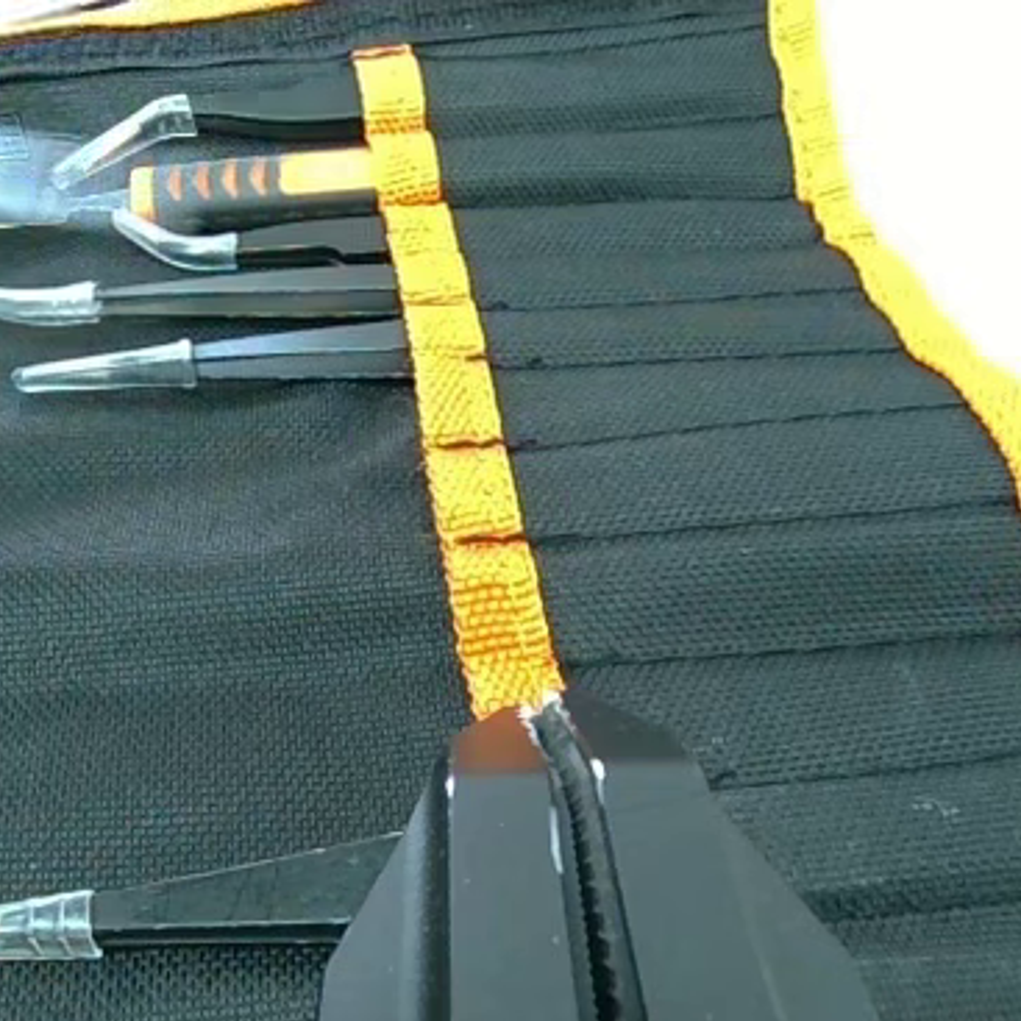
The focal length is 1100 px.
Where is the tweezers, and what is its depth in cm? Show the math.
Location: (315, 109)
Endpoints: (74, 151), (358, 99)
Apparent span = sqrt((358 - 74)^2 + (151 - 99)^2) = 289 px
Actual span: about 4.8 cm
Depth = focal length * actual span / apparent span = 1100 * 4.8 / 289 = 18.3 cm
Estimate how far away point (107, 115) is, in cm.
18.5
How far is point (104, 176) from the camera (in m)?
0.177
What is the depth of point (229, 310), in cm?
15.5
